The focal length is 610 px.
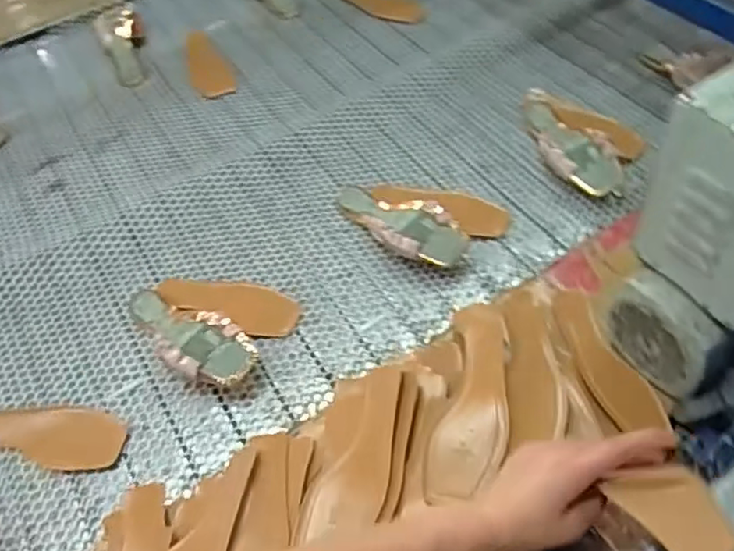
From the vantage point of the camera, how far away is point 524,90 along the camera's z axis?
1073mm

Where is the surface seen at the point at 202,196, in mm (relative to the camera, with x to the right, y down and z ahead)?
(-268, -129, 1021)

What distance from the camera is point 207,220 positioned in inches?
39.25

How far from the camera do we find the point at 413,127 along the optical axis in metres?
1.07

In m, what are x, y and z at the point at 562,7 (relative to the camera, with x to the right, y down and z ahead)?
(0.381, -0.523, 1.177)

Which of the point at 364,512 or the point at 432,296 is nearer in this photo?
the point at 364,512

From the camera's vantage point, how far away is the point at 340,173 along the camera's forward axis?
1.03 meters

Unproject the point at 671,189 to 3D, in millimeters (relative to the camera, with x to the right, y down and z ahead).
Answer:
(281, -79, 550)

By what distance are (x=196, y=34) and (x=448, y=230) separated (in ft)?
2.57

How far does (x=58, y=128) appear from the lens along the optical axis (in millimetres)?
1181

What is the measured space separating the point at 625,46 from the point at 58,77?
1.11 m

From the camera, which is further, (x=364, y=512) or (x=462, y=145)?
(x=462, y=145)

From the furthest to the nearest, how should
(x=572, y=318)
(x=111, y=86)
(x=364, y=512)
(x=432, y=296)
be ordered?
(x=111, y=86) > (x=432, y=296) > (x=572, y=318) > (x=364, y=512)

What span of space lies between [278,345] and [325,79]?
56.7cm

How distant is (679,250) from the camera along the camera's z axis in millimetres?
586

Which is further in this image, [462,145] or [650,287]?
[462,145]

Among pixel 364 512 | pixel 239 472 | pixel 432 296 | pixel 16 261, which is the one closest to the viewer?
pixel 364 512

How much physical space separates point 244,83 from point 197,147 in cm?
17.9

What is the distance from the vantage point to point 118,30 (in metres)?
1.25

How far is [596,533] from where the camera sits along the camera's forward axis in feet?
2.11

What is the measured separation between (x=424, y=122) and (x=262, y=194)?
0.31m

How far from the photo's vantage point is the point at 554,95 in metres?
1.05

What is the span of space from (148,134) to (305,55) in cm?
33.4
